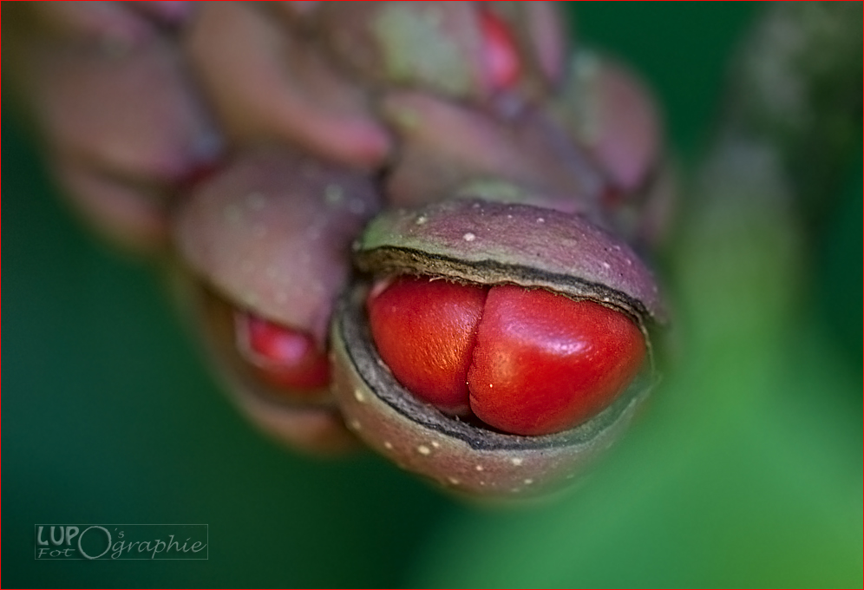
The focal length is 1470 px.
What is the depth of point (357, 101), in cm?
7.7
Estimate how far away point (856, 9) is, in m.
0.083
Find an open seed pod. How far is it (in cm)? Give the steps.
Pixel: (487, 264)
Edge pixels: (389, 456), (584, 219)
Apparent size = sqrt((584 - 389)^2 + (456 - 219)^2) = 307 px
Physical size ≈ 1.4 cm
Distance from the camera = focal length * physical size / apparent size = 1470 * 1.4 / 307 = 6.7 cm
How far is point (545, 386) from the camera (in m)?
0.063
